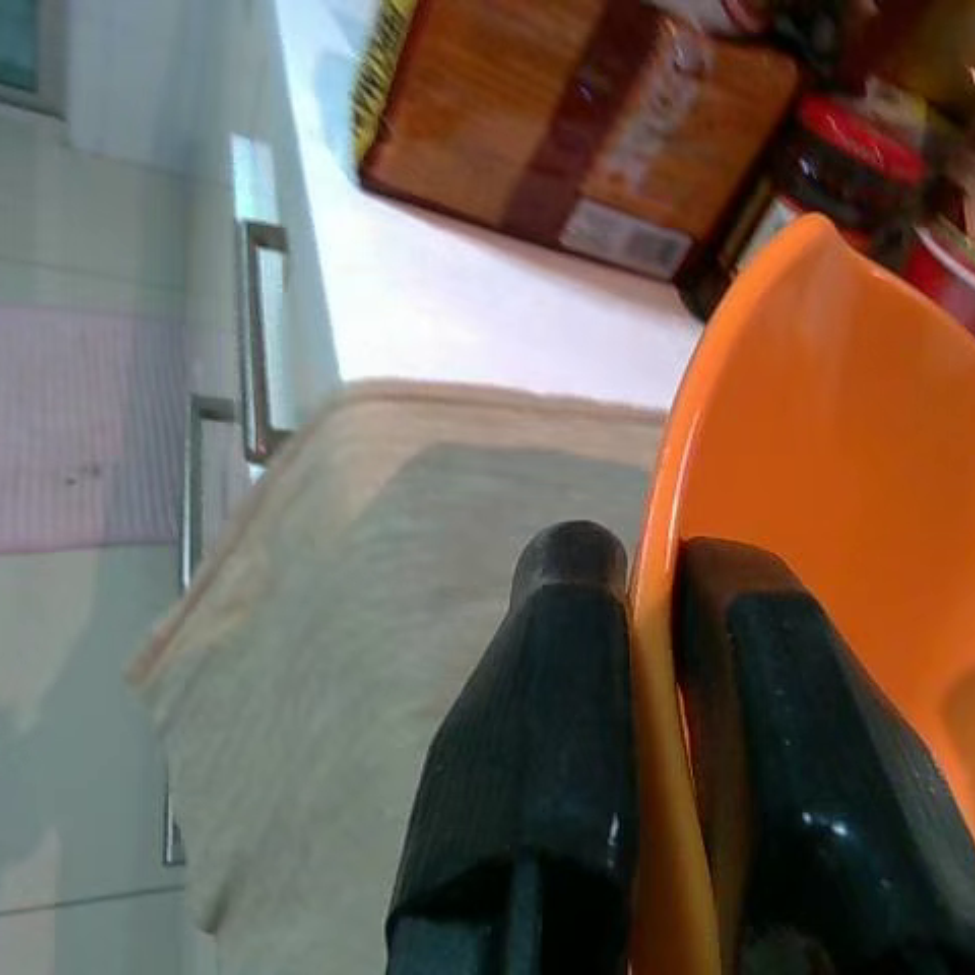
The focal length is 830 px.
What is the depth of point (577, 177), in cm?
37.6
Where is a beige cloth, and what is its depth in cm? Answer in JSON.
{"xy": [315, 655], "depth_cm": 23.0}
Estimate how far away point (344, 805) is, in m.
0.20
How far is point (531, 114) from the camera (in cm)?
34.9
